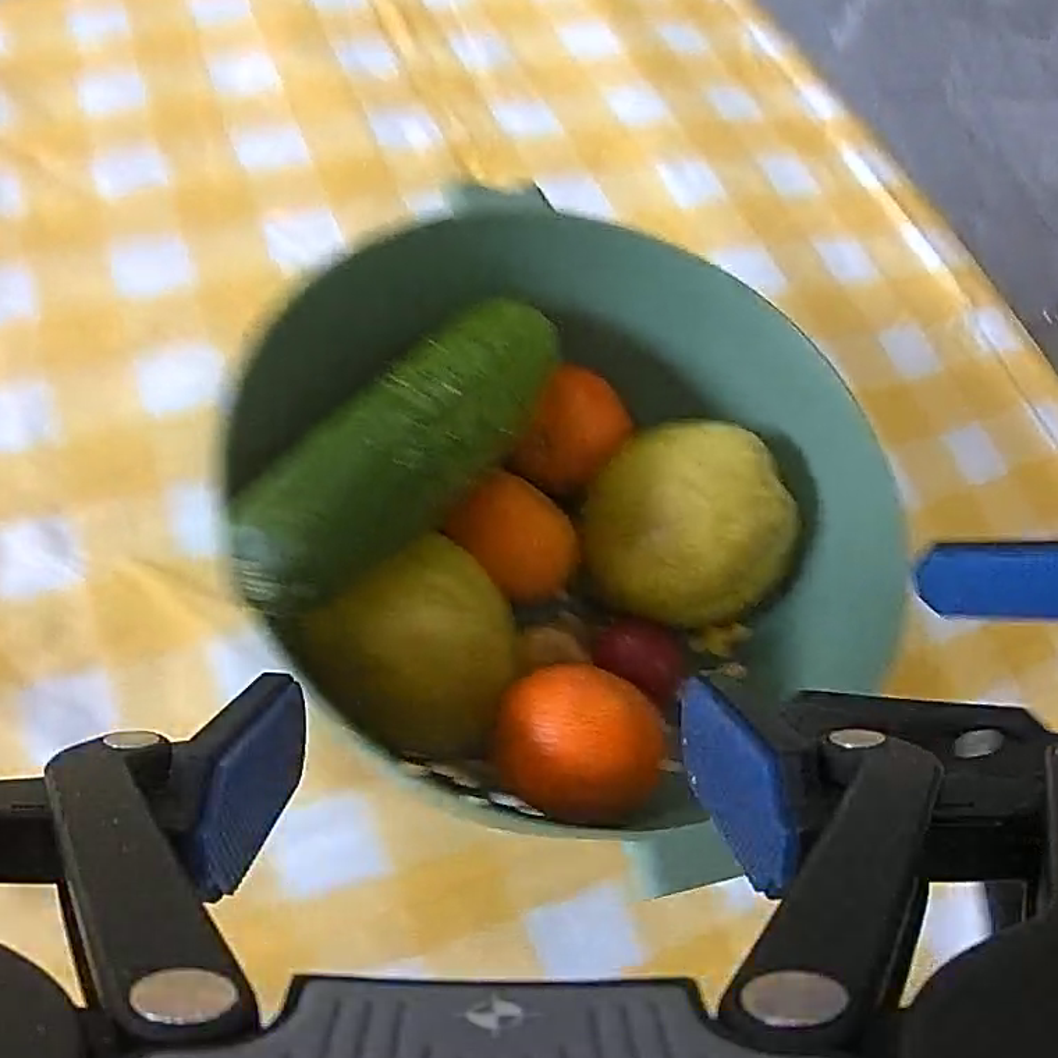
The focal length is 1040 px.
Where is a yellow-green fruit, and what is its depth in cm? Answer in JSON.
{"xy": [692, 514], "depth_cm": 30.6}
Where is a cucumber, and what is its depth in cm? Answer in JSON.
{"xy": [383, 469], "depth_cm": 24.9}
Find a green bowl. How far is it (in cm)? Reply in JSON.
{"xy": [677, 332], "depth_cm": 35.2}
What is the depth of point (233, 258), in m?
0.399
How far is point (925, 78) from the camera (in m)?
1.421
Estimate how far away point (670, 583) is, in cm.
31.0
